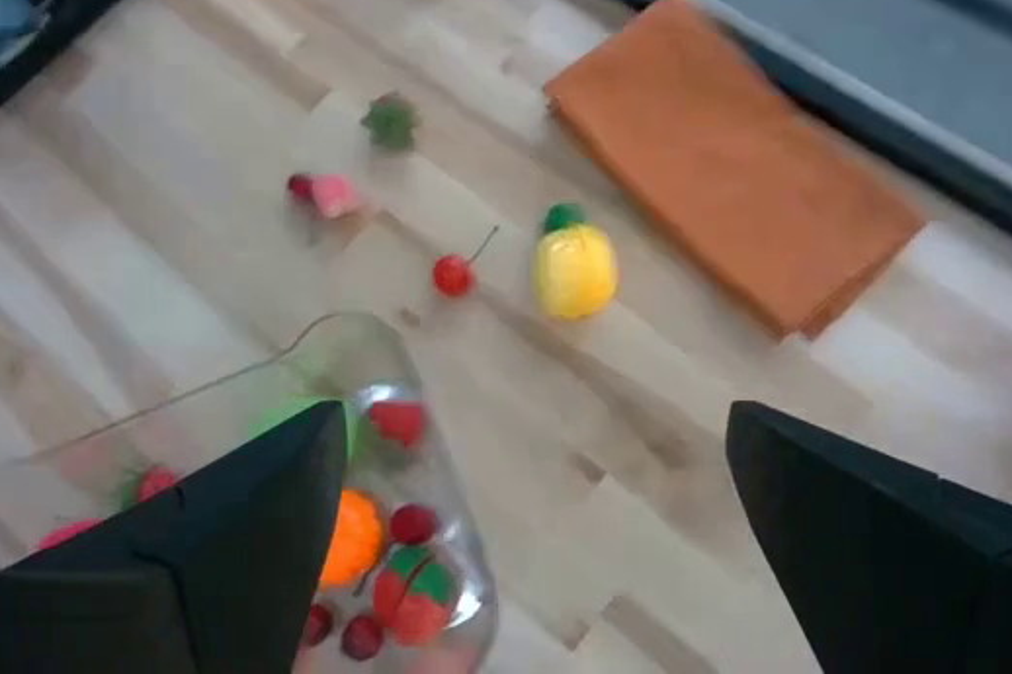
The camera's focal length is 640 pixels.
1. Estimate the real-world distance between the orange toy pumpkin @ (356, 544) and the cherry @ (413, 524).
3.3 centimetres
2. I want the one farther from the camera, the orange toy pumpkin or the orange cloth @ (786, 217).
the orange cloth
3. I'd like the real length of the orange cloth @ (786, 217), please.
22.8 centimetres
